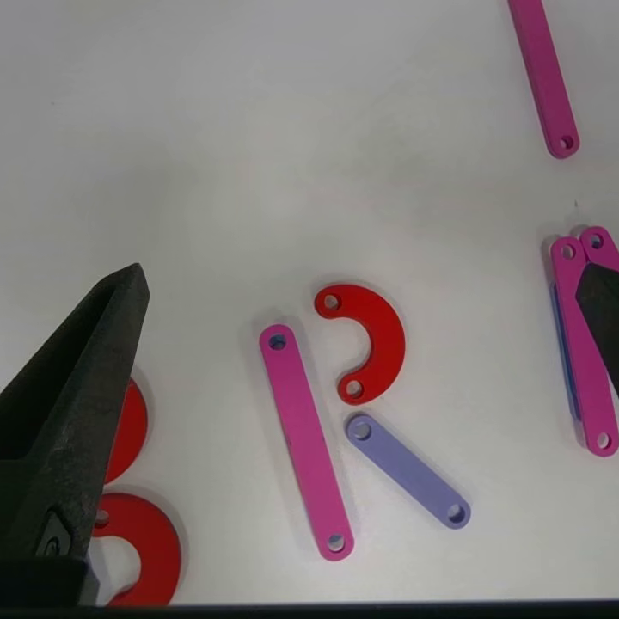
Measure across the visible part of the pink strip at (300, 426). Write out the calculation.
Physical span: about 13.3 cm
Edge pixels: (272, 325), (339, 560)
Apparent span = sqrt((339 - 272)^2 + (560 - 325)^2) = 244 px
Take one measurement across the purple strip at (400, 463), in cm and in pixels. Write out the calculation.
Physical span: about 9.2 cm
Edge pixels: (348, 417), (467, 523)
Apparent span = sqrt((467 - 348)^2 + (523 - 417)^2) = 159 px
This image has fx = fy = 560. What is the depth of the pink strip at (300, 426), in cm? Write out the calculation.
Depth = focal length * physical span / apparent span = 560 * 13.3 / 244 = 30.5 cm
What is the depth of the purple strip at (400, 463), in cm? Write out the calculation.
Depth = focal length * physical span / apparent span = 560 * 9.2 / 159 = 32.4 cm
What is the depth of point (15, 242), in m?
0.304
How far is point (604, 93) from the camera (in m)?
0.355
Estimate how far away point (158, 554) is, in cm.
29.1
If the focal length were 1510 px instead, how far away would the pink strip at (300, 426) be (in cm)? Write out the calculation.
Depth = focal length * physical span / apparent span = 1510 * 13.3 / 244 = 82.3 cm
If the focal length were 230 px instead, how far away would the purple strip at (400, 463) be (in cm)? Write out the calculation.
Depth = focal length * physical span / apparent span = 230 * 9.2 / 159 = 13.3 cm
